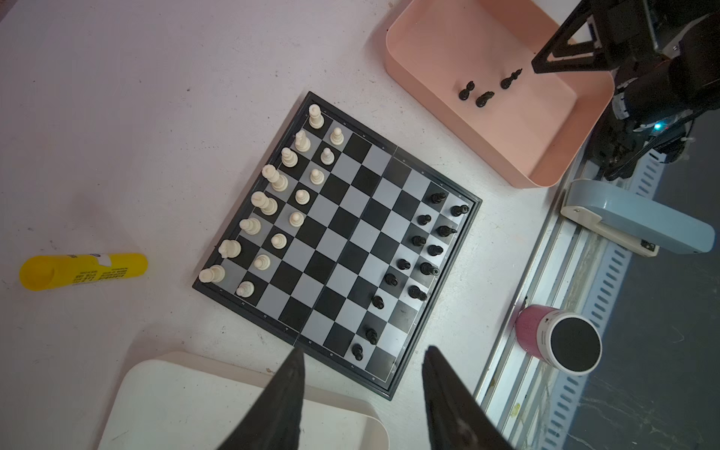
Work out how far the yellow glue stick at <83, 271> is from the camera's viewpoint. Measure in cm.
roughly 21.4 centimeters
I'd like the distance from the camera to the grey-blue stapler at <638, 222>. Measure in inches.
roughly 11.6 inches
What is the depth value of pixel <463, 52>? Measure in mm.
roughly 353 millimeters
